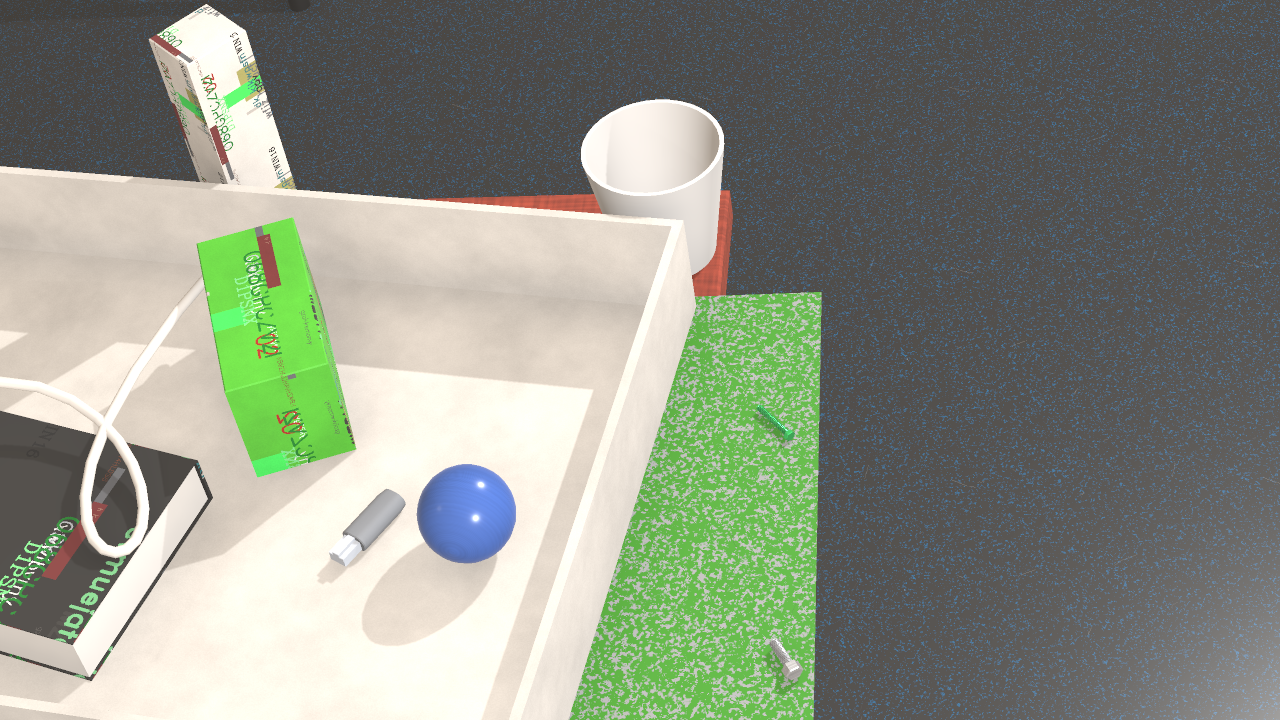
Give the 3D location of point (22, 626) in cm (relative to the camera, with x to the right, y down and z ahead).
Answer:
(-34.6, 14.9, 122.9)

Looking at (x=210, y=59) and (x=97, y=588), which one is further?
(x=210, y=59)

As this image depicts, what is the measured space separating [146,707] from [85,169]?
1.592 metres

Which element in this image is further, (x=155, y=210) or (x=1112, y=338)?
(x=1112, y=338)

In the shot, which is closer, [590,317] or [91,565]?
[91,565]

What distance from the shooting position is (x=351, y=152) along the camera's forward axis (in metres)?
2.663

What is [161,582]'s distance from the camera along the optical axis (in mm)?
1285

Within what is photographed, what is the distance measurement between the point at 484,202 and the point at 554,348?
15.7cm

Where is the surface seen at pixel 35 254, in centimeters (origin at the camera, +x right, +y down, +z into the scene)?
(-41.2, -7.2, 149.8)

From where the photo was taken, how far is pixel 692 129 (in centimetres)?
140.2

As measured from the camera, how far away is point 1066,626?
6.771 ft

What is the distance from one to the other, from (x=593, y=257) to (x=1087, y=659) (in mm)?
869

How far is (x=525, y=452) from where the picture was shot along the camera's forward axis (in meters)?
1.320

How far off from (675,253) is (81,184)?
40.6 cm

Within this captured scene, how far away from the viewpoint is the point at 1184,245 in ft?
7.822

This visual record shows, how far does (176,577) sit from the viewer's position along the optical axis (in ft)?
4.221

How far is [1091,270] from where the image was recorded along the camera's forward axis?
2.376 m
